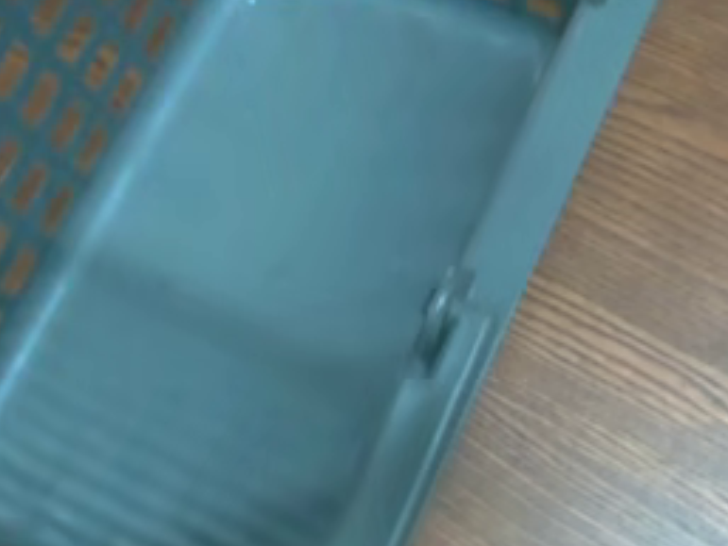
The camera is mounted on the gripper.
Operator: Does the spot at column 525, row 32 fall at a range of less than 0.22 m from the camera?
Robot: Nope.
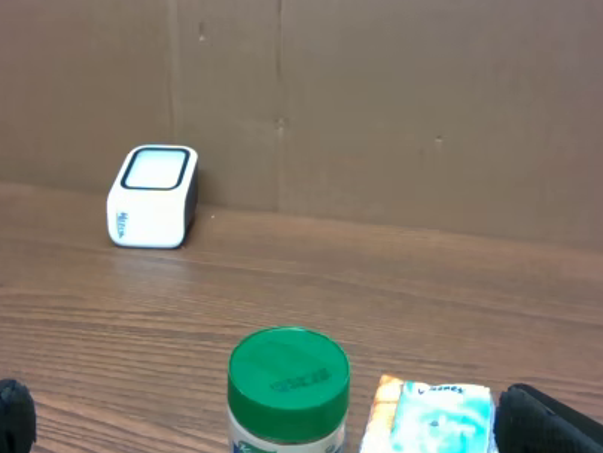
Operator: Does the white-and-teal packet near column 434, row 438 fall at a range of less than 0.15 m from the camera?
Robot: Nope.
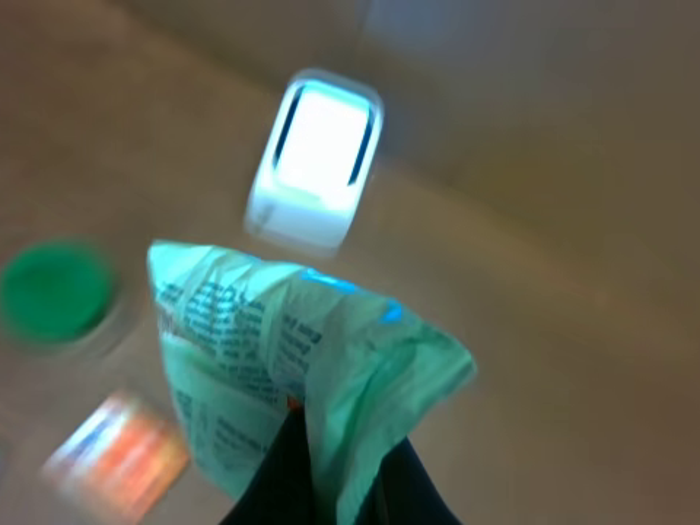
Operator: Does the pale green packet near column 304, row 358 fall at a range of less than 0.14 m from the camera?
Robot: Yep.
